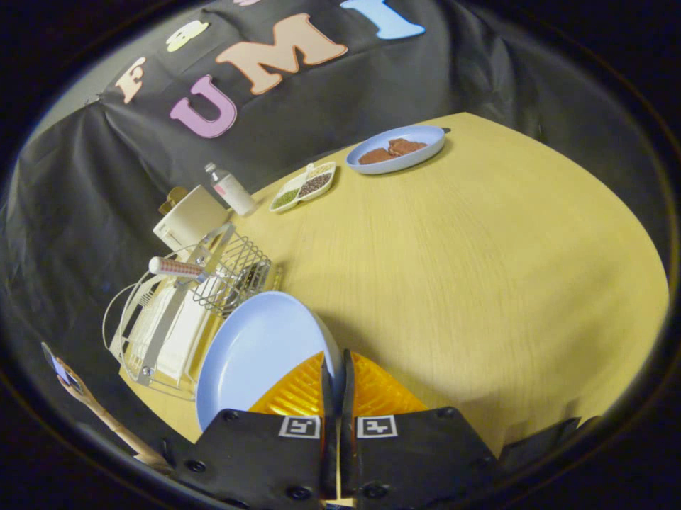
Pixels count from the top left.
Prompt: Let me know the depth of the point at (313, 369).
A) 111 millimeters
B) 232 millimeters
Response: A

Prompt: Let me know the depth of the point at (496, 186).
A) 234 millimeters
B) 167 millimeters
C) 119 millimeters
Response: A

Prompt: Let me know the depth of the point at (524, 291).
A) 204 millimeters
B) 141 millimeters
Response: B

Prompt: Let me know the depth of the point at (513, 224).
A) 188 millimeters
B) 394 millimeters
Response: A

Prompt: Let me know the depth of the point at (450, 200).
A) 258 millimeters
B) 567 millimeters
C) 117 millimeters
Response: A

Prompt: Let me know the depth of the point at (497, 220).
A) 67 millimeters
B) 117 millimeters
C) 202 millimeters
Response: C

